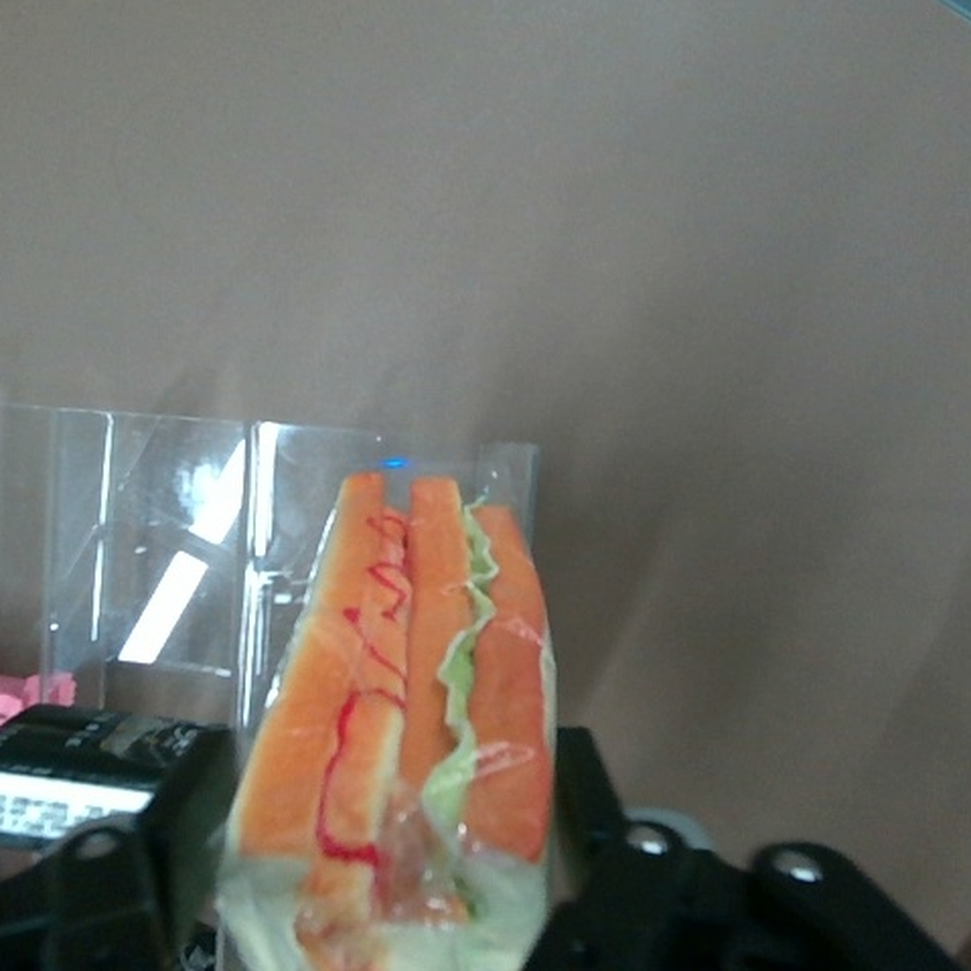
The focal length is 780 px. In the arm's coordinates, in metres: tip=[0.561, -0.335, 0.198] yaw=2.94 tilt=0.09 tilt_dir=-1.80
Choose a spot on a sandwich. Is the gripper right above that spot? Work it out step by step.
Sandwich: at (392, 813)
Going straight down, the gripper lands at: (399, 753)
Offset right in the picture ≈ 0.000 m
Offset up in the picture ≈ 0.003 m
Picture right, in the arm's axes = (cos(yaw), sin(yaw)) = (cos(2.94), sin(2.94)) = (-0.980, 0.200)
Picture up, in the arm's axes = (-sin(yaw), cos(yaw)) = (-0.200, -0.980)
Move = offset right × picture right + offset up × picture up = 0.000 × (-0.980, 0.200) + 0.003 × (-0.200, -0.980) = (-0.001, -0.003) m
New position = tip + move = (0.561, -0.335) + (-0.001, -0.003) = (0.560, -0.338) m
Length of the move = √((-0.001)² + (-0.003)²) = 0.003 m
Lined up (within 0.02 m)? 0.003 < 0.02, so yes
